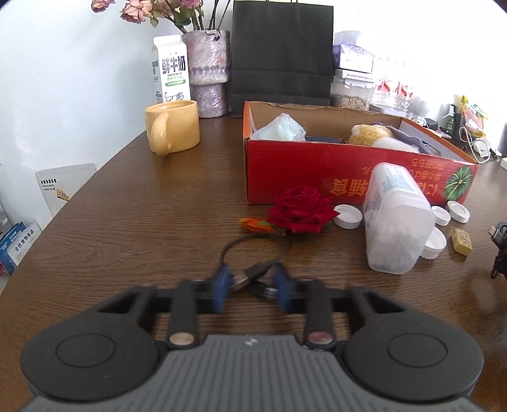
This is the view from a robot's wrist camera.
Q: If the red rose at 300,210 is ranked as less distant from the camera than the yellow mug, is that ranking correct or wrong?
A: Correct
Q: Is the claim 'the yellow mug is nearer the camera than the red rose at 300,210' true?
A: No
Q: Is a left pan the correct fix for the yellow mug being off-centre?
A: Yes
Q: In a mirror-image copy of this photo, is the red rose at 300,210 to the left or right of the yellow mug?
A: Left
Q: Which way should the red cardboard box at 336,169 be pushed to move it toward the nearest side edge of the photo, left or right?
A: Right
Q: If the items were listed from top to bottom as they appear in the image, would the red rose at 300,210 come before the yellow mug?
A: No
